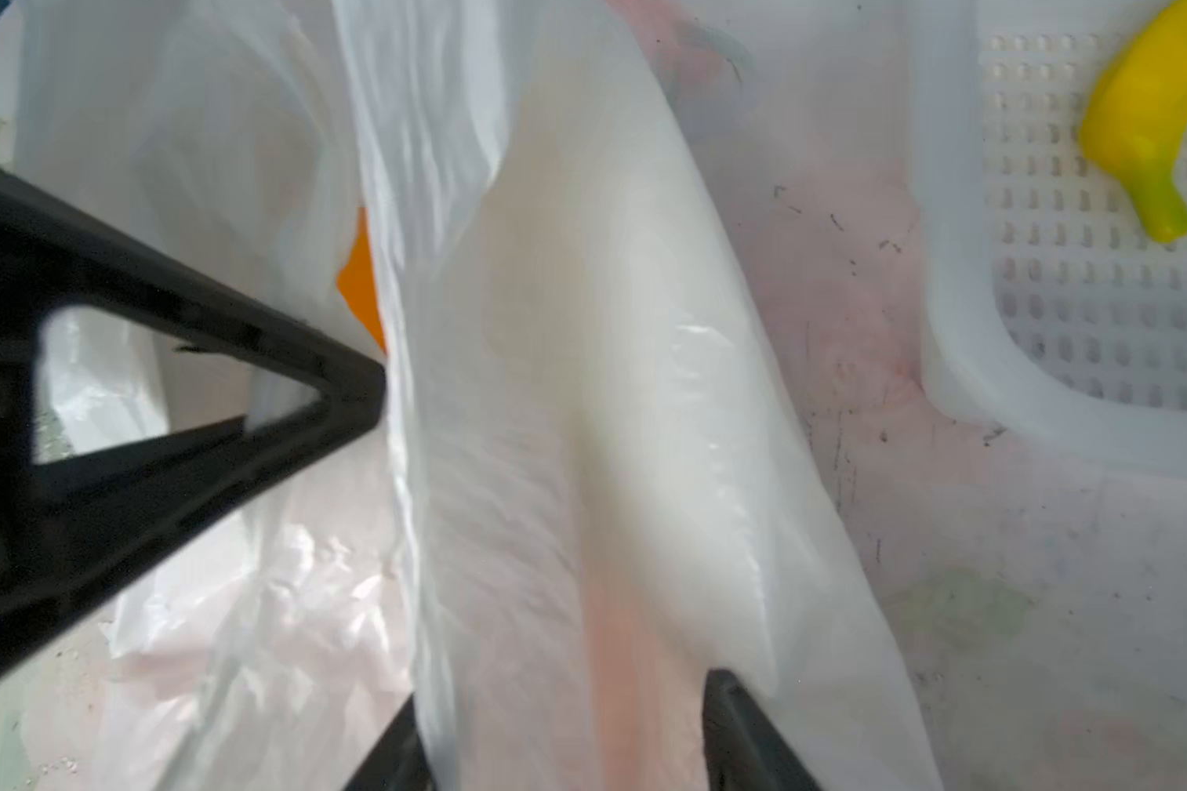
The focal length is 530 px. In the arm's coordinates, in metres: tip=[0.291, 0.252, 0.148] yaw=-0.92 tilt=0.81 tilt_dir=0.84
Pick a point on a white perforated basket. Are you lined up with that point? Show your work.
White perforated basket: pixel (1025, 411)
Going straight down, the gripper lands at: (625, 632)
Error right in the picture ≈ 0.102 m
Error up in the picture ≈ 0.053 m
Picture right, in the arm's axes = (cos(yaw), sin(yaw)) = (cos(-0.92), sin(-0.92)) = (0.606, -0.796)
Picture up, in the arm's axes = (-sin(yaw), cos(yaw)) = (0.796, 0.606)
Move = error right × picture right + error up × picture up = 0.102 × (0.606, -0.796) + 0.053 × (0.796, 0.606) = (0.104, -0.049) m
New position = tip + move = (0.291, 0.252) + (0.104, -0.049) = (0.395, 0.203) m
Length of the move = √(0.104² + (-0.049)²) = 0.115 m
Lined up (within 0.02 m)? 0.115 ≥ 0.02, so no
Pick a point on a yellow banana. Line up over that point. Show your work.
Yellow banana: pixel (1171, 85)
Going straight down, the gripper lands at: (625, 632)
Error right in the picture ≈ 0.224 m
Error up in the picture ≈ 0.193 m
Picture right, in the arm's axes = (cos(yaw), sin(yaw)) = (cos(-0.92), sin(-0.92)) = (0.606, -0.796)
Picture up, in the arm's axes = (-sin(yaw), cos(yaw)) = (0.796, 0.606)
Move = error right × picture right + error up × picture up = 0.224 × (0.606, -0.796) + 0.193 × (0.796, 0.606) = (0.289, -0.061) m
New position = tip + move = (0.291, 0.252) + (0.289, -0.061) = (0.580, 0.191) m
Length of the move = √(0.289² + (-0.061)²) = 0.295 m
Lined up already (within 0.02 m)? 0.295 ≥ 0.02, so no
